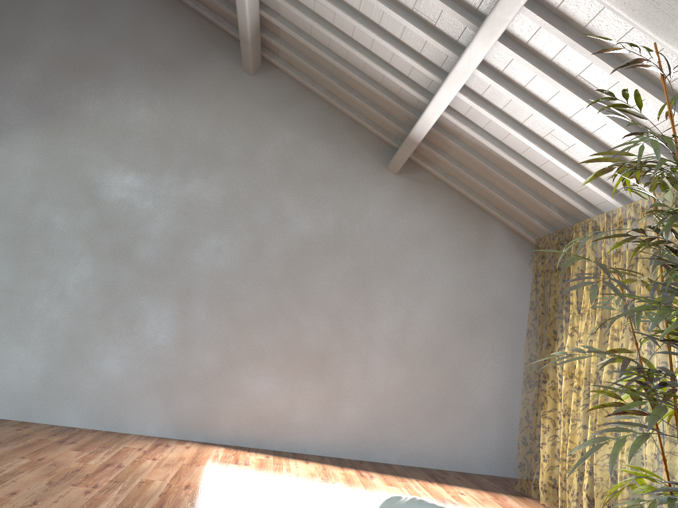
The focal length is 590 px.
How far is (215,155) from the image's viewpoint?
6572 millimetres

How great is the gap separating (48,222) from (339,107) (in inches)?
133

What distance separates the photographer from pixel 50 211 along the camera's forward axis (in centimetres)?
628

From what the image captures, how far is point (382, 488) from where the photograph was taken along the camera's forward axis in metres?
5.11

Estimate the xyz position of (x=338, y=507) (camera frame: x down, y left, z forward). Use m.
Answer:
(1.86, 0.00, 4.31)

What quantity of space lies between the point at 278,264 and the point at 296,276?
24 cm

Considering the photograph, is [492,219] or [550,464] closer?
[492,219]

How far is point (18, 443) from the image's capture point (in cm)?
498

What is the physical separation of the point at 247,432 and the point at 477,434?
2.51 metres

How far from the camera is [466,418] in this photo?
6.47m

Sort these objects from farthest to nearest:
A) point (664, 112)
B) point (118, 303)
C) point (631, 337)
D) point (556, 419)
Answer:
point (556, 419)
point (631, 337)
point (118, 303)
point (664, 112)

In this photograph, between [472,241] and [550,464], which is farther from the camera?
[550,464]

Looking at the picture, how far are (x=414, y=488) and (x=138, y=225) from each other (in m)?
3.90

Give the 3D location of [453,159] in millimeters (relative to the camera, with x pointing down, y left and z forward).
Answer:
(-993, -1193, 6135)

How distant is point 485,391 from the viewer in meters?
6.54

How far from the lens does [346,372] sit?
6393mm

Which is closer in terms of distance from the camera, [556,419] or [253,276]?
[253,276]

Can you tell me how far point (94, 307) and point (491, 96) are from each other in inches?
176

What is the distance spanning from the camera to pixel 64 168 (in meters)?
6.37

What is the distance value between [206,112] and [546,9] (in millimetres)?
4103

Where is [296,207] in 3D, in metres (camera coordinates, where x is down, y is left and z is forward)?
(-0.52, 0.48, 6.59)

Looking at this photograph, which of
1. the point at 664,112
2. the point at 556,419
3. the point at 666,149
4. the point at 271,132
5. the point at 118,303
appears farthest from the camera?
the point at 556,419

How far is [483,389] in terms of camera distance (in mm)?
6534
